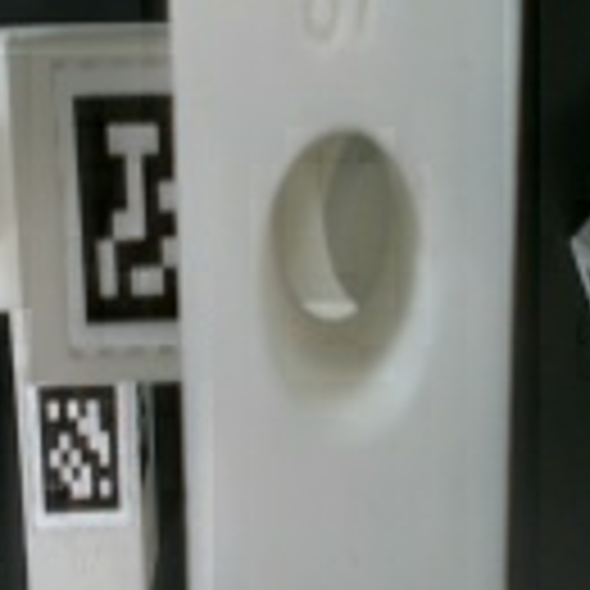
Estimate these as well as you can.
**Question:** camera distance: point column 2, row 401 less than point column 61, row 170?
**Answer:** No.

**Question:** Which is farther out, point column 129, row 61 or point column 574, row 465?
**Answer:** point column 574, row 465

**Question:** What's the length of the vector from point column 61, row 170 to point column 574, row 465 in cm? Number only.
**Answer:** 17.1

